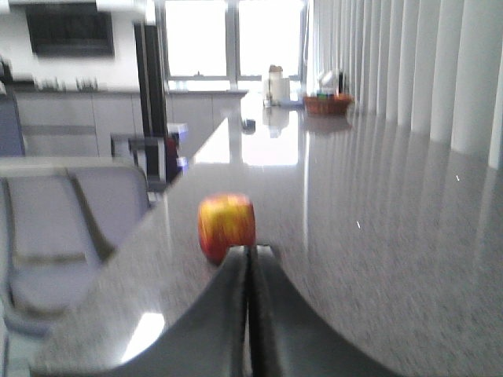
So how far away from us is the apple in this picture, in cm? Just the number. 42.1
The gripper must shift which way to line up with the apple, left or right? left
